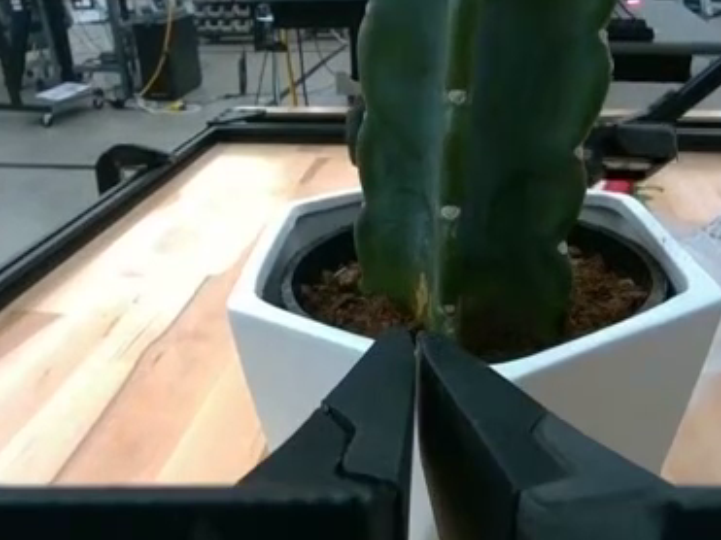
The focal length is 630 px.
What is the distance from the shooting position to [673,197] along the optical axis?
1.927ft

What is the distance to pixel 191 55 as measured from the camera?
4055 millimetres

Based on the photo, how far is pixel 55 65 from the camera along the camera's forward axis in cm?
398.0

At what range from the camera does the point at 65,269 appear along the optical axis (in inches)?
19.61

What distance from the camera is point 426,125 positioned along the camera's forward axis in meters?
0.168

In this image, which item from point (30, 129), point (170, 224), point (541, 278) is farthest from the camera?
point (30, 129)

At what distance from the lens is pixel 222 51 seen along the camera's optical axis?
4944 millimetres

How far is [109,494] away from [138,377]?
36.1 cm

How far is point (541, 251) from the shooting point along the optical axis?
0.171m

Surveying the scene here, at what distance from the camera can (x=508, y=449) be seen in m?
0.065

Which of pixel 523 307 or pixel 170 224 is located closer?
pixel 523 307

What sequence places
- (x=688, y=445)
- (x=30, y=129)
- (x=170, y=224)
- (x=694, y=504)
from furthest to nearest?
(x=30, y=129), (x=170, y=224), (x=688, y=445), (x=694, y=504)

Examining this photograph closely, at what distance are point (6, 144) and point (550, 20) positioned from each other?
13.166ft

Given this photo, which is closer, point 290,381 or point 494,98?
point 494,98

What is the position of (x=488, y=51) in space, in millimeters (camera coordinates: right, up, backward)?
(30, 52, -147)

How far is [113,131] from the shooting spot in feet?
12.084

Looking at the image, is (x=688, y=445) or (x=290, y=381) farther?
(x=688, y=445)

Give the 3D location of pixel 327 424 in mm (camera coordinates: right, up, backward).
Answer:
(-4, -17, -71)

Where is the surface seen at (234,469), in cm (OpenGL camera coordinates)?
(-6.2, -9.7, -31.0)

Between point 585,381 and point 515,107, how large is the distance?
69 mm

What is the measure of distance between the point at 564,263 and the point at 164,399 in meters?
0.258

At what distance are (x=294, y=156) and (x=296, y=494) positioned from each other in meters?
0.690

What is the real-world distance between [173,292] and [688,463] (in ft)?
1.116
